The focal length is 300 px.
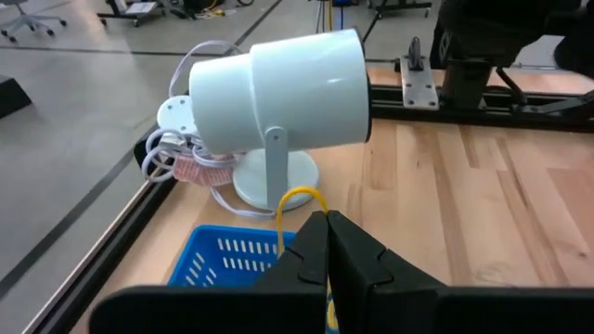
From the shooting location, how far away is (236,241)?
10.23 inches

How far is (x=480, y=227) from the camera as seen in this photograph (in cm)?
30.9

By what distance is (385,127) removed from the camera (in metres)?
0.448

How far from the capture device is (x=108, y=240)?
299 millimetres

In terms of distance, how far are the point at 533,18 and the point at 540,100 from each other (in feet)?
0.713

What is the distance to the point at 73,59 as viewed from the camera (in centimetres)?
303.3

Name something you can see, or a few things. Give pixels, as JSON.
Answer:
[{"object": "band", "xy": [280, 215]}]

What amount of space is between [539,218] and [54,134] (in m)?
2.638

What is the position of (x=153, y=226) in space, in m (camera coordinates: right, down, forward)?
(-0.161, 0.063, 0.330)

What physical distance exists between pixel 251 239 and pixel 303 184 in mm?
115

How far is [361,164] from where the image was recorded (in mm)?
391

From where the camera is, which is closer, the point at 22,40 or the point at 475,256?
the point at 475,256

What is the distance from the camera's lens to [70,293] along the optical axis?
0.261 meters

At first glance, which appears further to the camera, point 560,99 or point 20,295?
point 20,295

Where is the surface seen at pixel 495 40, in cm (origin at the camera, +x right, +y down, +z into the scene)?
(21.1, -14.0, 32.1)

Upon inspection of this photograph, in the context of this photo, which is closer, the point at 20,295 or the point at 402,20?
the point at 20,295

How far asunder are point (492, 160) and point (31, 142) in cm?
261.7

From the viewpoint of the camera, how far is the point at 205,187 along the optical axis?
0.372 m
